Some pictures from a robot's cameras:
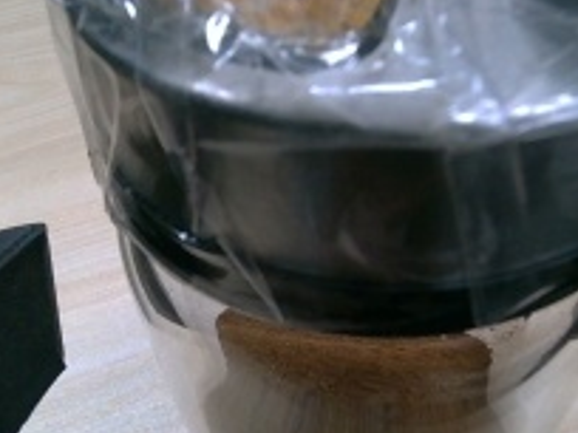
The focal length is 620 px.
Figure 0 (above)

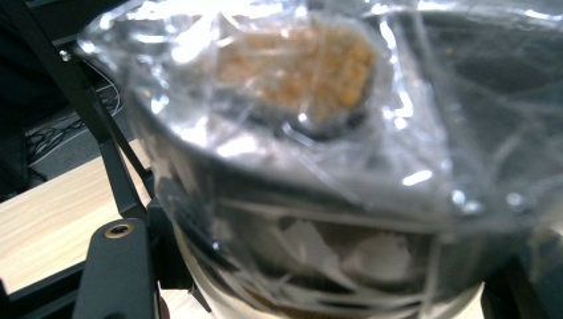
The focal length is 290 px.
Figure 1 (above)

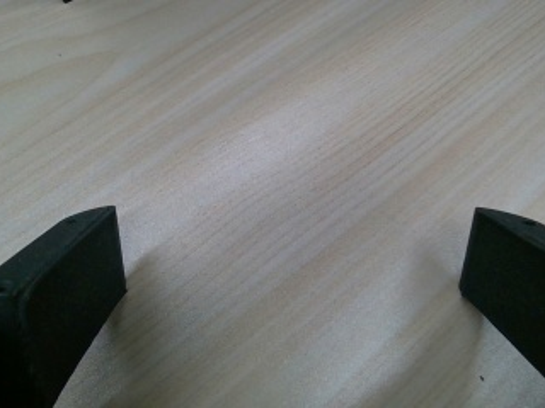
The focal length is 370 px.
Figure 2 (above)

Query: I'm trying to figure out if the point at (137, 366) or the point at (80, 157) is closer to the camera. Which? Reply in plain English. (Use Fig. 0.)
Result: The point at (137, 366), by the look of it.
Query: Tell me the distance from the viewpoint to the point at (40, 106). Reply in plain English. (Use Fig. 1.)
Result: Roughly 1820 mm from the viewpoint.
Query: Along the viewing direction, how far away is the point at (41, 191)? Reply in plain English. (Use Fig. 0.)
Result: Somewhere near 204 mm.
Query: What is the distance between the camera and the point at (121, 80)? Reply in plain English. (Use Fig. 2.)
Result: Its depth is about 177 mm.
